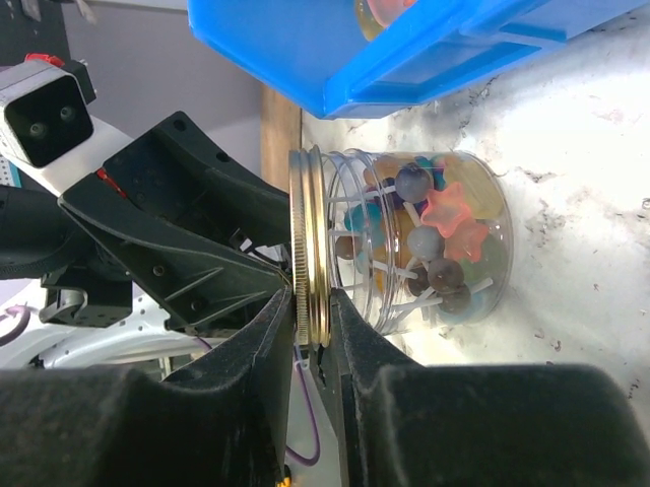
So which is further, the surface at (135, 202) or the bin seen at (406, 51)? Reply in plain English.
=> Of the surface at (135, 202) and the bin seen at (406, 51), the one farther from the camera is the surface at (135, 202).
The surface at (113, 233) is how far from the bin seen at (406, 51)? Reply in plain English.
=> The real-world distance between the bin seen at (406, 51) and the surface at (113, 233) is approximately 162 mm.
Is the surface at (497, 169) or is the surface at (215, 445) the farther one from the camera? Reply in plain English.
=> When the surface at (497, 169) and the surface at (215, 445) are compared by camera distance, the farther is the surface at (497, 169).
How far into the scene is the surface at (126, 94), counting from the camera? Reply in plain English.
=> Measured from the camera, the surface at (126, 94) is 594 mm away.
